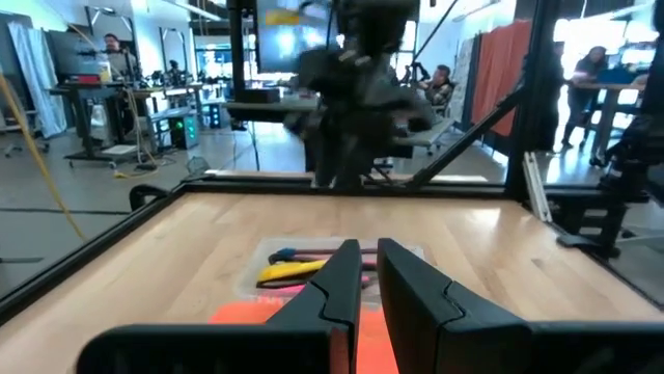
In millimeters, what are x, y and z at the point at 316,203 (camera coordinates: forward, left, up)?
(703, 37, -27)

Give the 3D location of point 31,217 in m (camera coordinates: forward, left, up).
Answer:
(2.602, 2.373, -0.214)

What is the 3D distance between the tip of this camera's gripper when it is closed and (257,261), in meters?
0.357

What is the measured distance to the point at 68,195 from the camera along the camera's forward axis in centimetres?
301.4

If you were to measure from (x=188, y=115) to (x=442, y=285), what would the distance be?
4.788 metres

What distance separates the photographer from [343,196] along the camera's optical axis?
0.738 meters

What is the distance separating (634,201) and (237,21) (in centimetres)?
126.8

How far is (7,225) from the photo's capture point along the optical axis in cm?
245.9

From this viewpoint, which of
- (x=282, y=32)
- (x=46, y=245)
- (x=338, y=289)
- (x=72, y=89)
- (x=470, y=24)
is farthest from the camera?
(x=470, y=24)

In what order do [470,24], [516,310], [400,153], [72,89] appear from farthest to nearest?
[470,24] → [72,89] → [400,153] → [516,310]

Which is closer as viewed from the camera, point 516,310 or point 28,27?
point 516,310

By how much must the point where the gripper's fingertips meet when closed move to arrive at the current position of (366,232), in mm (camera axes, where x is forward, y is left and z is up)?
(469, -45, -53)

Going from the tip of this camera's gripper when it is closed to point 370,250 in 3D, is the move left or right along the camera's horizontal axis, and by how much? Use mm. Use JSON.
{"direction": "right", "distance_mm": 42}

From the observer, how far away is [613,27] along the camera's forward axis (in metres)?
3.618

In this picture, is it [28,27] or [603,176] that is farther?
[28,27]

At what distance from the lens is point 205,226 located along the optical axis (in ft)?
1.927

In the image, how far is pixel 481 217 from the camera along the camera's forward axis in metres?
0.642

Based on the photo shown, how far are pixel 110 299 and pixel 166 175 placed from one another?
3.392m

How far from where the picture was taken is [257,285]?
1.273ft

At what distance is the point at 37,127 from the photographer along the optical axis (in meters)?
4.206

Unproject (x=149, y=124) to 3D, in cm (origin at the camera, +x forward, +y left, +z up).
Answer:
(401.8, 222.5, 79.5)

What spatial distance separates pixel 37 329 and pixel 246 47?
3.605 ft

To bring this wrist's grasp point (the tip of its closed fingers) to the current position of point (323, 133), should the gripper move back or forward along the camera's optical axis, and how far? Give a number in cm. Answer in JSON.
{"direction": "forward", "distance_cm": 25.1}

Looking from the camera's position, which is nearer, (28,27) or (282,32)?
(282,32)

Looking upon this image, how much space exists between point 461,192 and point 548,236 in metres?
0.204

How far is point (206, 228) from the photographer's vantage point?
0.583 metres

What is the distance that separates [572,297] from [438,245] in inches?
7.27
